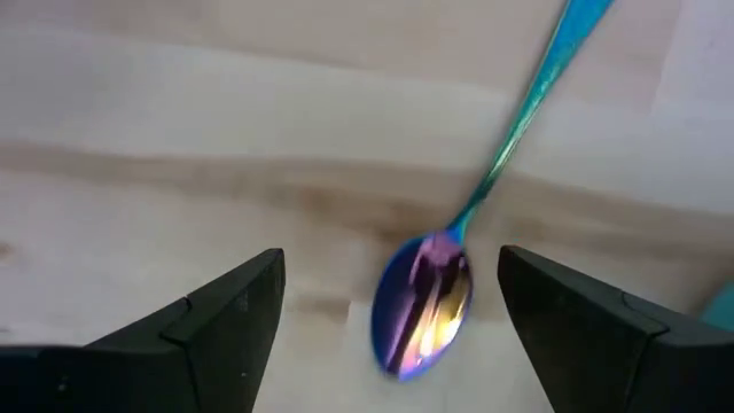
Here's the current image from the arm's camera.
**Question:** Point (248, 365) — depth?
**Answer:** 84 millimetres

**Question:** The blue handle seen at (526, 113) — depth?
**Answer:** 143 millimetres

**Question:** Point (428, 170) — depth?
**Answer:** 149 millimetres

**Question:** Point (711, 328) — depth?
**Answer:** 64 millimetres

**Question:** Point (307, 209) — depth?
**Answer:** 155 millimetres

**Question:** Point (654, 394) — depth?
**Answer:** 61 millimetres

